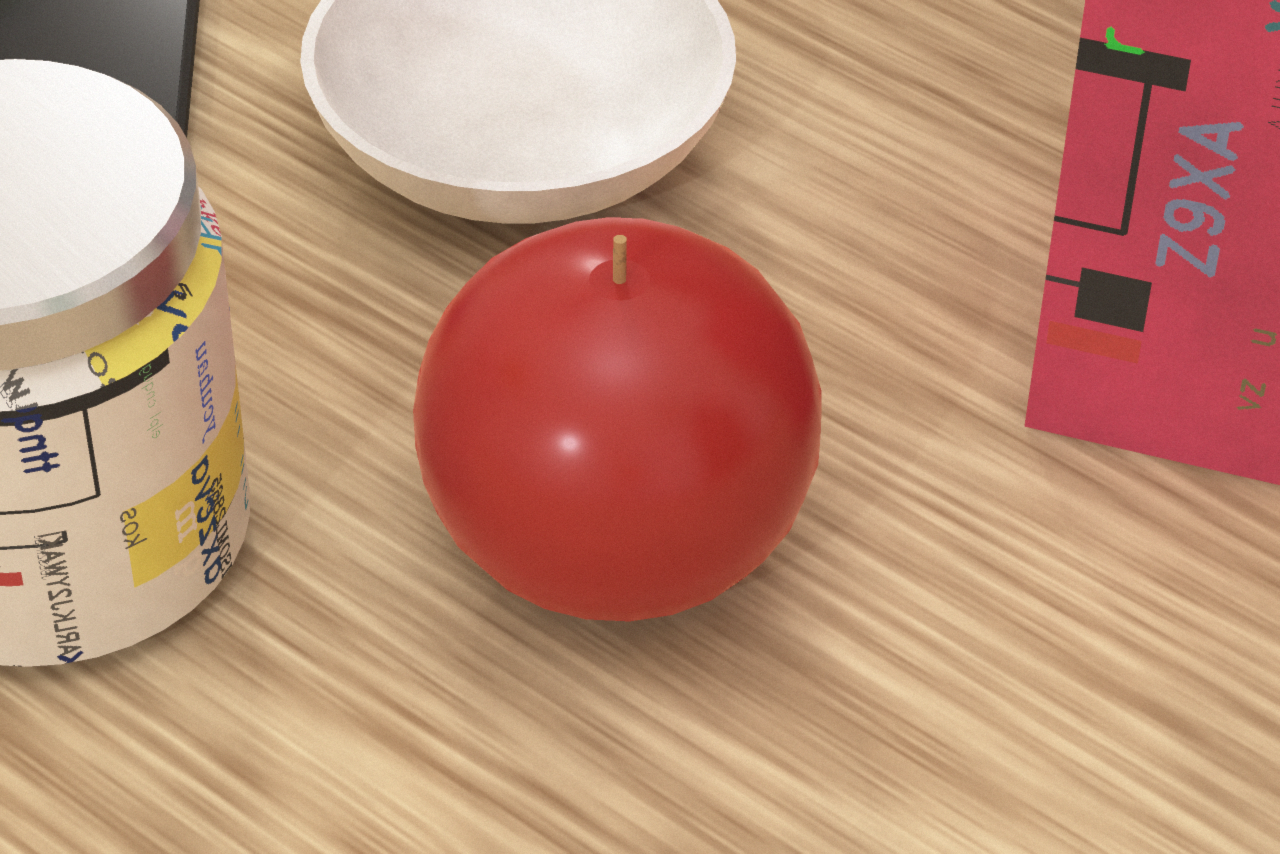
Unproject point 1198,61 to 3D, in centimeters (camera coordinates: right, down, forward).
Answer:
(10.5, -6.9, 58.3)

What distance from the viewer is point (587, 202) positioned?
26.78 inches

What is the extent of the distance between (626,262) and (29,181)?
11.2 centimetres

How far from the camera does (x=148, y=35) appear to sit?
0.741 meters

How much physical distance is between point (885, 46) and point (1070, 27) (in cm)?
4.7

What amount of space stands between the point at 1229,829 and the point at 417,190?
0.226 metres

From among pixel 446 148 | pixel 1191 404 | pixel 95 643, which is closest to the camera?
pixel 95 643

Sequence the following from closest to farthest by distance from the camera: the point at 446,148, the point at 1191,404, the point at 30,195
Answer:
1. the point at 30,195
2. the point at 1191,404
3. the point at 446,148

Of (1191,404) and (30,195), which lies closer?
(30,195)

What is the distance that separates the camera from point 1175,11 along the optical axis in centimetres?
57.7

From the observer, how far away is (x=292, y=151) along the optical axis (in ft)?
2.376

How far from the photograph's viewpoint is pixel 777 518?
0.593 m

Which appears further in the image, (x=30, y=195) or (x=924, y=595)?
(x=924, y=595)

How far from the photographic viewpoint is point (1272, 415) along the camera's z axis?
2.092 ft

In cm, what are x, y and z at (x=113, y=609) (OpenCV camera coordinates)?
(-10.2, 3.5, 59.9)

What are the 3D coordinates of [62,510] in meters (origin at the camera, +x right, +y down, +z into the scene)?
(-0.108, 0.016, 0.575)

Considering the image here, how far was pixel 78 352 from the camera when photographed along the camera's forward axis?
55.5cm

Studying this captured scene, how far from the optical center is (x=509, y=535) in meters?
0.584

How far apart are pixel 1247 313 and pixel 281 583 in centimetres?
20.3

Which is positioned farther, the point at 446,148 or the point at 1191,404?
the point at 446,148

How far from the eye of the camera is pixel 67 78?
59.0cm

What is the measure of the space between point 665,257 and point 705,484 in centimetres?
4.6

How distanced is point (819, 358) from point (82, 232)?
0.184 m
